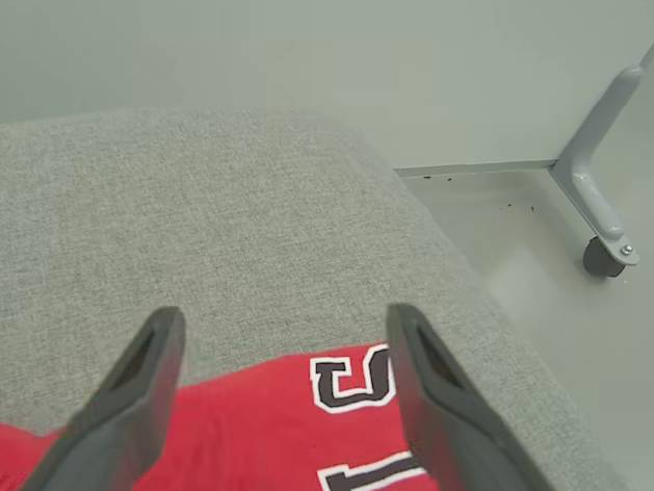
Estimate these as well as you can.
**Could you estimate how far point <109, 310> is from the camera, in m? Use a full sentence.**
Point <109, 310> is at a depth of 0.20m.

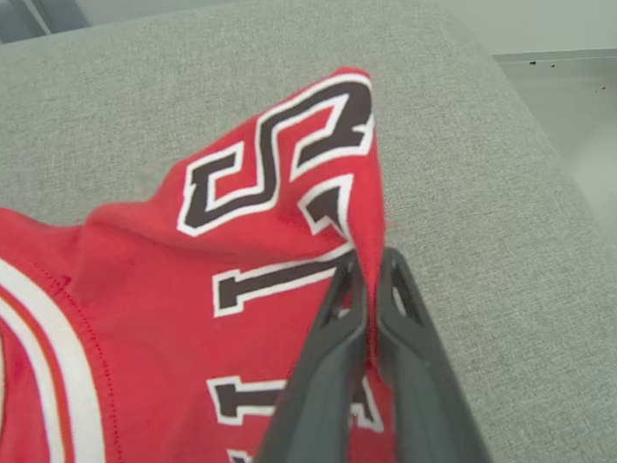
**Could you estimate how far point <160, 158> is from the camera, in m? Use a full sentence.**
Point <160, 158> is at a depth of 0.25m.

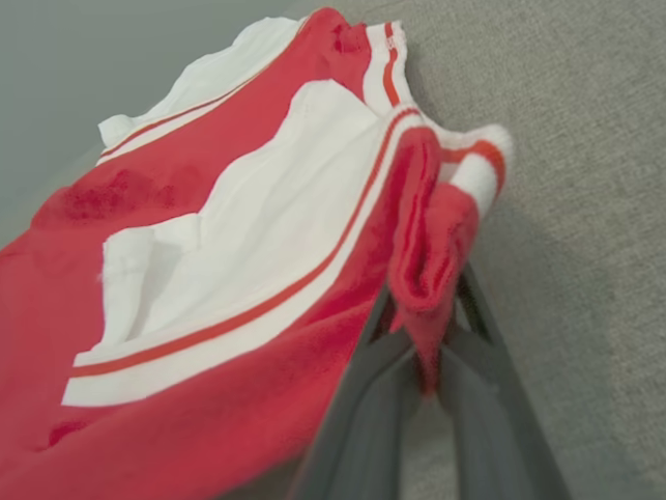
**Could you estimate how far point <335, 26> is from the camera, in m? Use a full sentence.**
Point <335, 26> is at a depth of 0.23m.

